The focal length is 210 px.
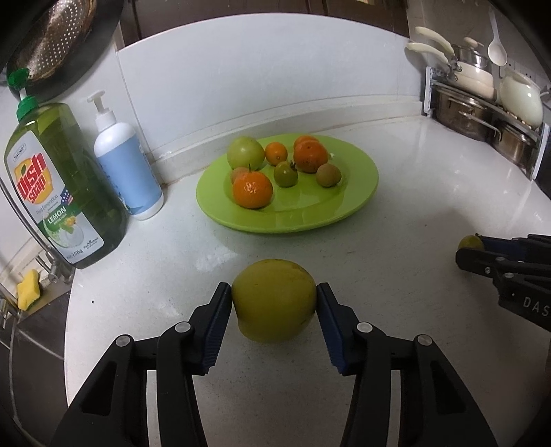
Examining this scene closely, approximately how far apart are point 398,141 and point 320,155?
213mm

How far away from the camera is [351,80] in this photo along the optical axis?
0.337 m

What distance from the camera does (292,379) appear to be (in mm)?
109

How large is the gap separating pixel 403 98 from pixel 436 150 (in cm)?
25.1

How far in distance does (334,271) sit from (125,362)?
150mm

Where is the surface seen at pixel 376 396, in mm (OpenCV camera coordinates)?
(29, 45, 41)

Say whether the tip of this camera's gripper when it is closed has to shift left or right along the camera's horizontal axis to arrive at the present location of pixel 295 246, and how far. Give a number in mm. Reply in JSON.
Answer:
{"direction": "right", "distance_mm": 20}

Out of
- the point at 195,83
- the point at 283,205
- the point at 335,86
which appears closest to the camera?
the point at 283,205

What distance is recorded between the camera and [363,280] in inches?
5.92

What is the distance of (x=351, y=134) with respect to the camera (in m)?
0.351

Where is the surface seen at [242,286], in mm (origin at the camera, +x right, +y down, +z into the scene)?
(-15, 26, 101)

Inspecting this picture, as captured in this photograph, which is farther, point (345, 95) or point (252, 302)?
point (345, 95)

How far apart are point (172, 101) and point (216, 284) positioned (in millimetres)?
274

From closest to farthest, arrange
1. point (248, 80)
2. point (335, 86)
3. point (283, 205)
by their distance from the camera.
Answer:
point (283, 205)
point (248, 80)
point (335, 86)

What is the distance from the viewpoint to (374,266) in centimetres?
15.7

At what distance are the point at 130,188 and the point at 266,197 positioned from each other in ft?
0.562

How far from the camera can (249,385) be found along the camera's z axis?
10.9 cm

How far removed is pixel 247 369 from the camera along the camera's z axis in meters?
0.117

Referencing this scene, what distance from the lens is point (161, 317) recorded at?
0.151 metres

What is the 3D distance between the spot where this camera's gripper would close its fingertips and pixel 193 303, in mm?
75

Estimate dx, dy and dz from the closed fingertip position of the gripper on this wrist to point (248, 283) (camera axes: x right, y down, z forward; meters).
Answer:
(-0.012, -0.010, -0.030)

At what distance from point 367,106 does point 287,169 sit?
1.072ft

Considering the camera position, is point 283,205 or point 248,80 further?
point 248,80

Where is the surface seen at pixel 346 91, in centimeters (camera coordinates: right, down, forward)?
(15.5, -29.9, 35.3)

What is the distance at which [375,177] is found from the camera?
210mm

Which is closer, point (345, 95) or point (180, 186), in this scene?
point (180, 186)

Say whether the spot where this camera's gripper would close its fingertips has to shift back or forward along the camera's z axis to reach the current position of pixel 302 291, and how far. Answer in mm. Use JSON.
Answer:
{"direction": "back", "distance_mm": 33}
